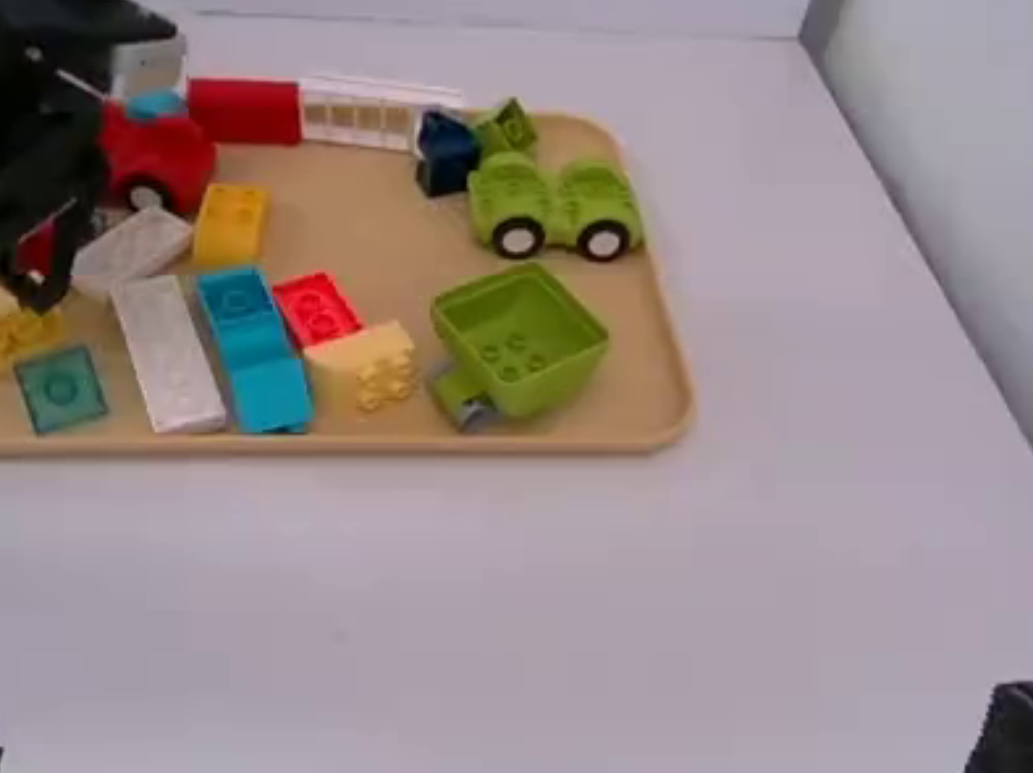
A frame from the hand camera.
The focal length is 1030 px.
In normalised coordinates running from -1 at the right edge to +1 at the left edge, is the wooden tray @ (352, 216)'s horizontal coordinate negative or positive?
positive
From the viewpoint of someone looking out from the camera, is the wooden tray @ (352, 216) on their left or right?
left
